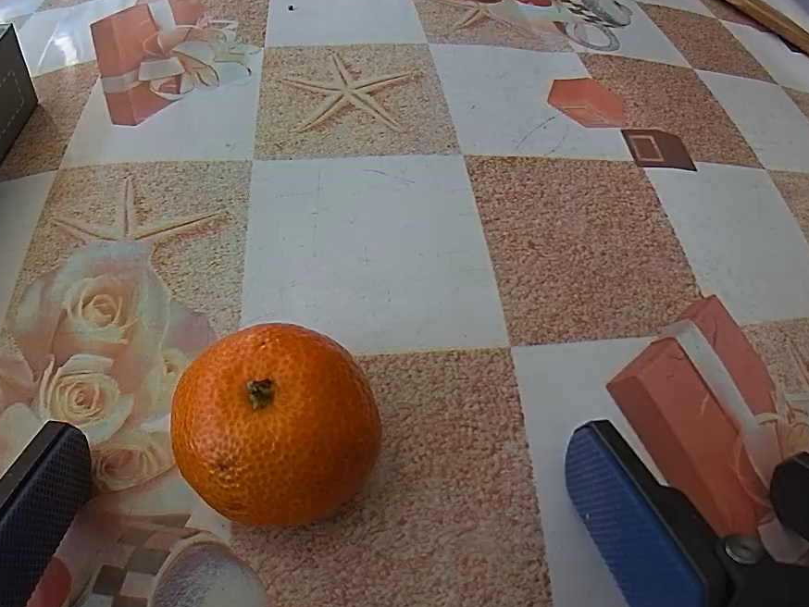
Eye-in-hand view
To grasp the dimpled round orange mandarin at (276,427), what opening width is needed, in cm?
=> 3.6 cm
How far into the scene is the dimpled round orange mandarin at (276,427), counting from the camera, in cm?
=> 8.8 cm
